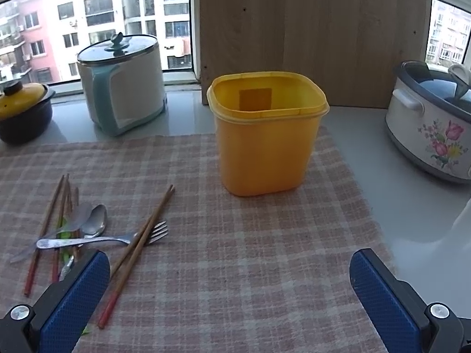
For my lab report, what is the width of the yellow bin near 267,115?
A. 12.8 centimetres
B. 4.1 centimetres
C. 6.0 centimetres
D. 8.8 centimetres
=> A.
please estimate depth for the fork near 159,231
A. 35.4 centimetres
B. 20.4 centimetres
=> A.
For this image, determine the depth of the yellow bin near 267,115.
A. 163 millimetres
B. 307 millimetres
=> B.
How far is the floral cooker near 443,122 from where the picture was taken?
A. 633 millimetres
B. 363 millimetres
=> B.
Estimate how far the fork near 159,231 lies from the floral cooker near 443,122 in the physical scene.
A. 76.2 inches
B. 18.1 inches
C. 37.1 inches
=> B.
